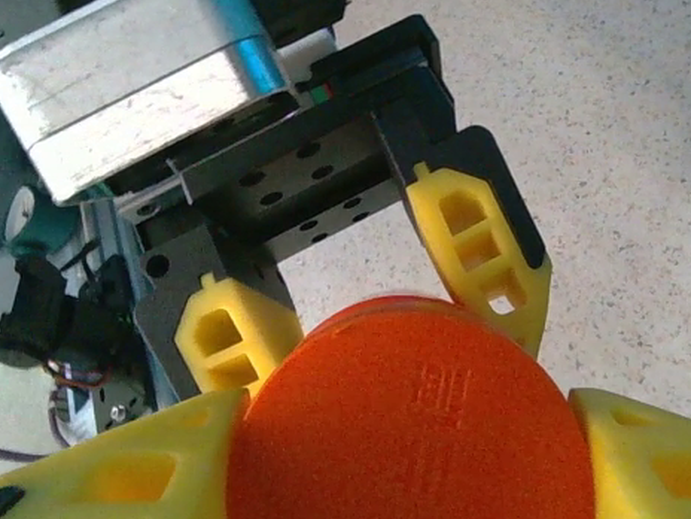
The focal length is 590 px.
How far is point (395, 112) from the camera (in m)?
0.149
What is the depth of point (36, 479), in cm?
6.6
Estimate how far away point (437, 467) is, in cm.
7.6
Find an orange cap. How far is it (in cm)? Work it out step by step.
Position in the image: (407, 434)
Opposite edges: (234, 428), (578, 428)
Size in pixels = 578 - 234 = 344 px
Real size ≈ 4.6 cm
Distance from the camera = focal length · real size / size in pixels = 590 · 4.6 / 344 = 7.9 cm
